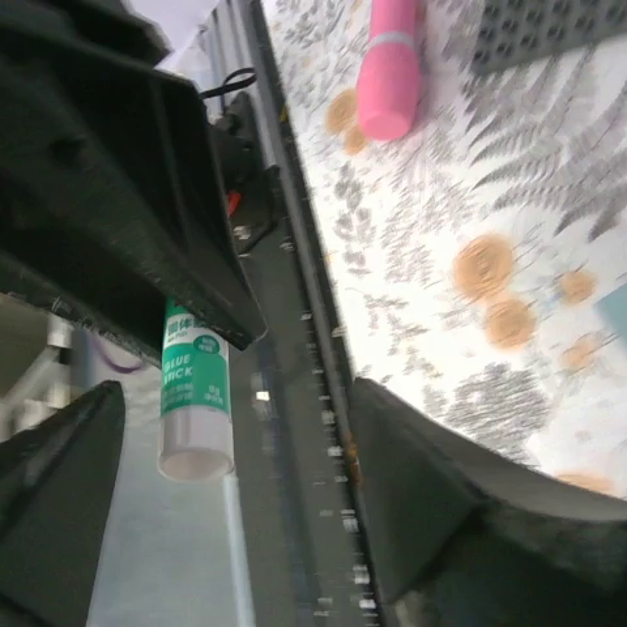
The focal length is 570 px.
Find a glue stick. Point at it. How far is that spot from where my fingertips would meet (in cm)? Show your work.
Where the fingertips would meet: pixel (237, 389), depth: about 14.9 cm
Glue stick: pixel (199, 451), depth: about 13.9 cm
Forward = object depth - fingertip depth = 13.9 - 14.9 = -1.0 cm
Right of the fingertips: about -0.9 cm
Down from the fingertips: about 1.4 cm
Total distance = sqrt(forward^2 + right^2 + down^2) = sqrt((-1.0)^2 + (-0.9)^2 + 1.4^2) = 1.9 cm
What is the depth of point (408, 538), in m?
0.10
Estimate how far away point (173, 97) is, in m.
0.16
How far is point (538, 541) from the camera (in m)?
0.06
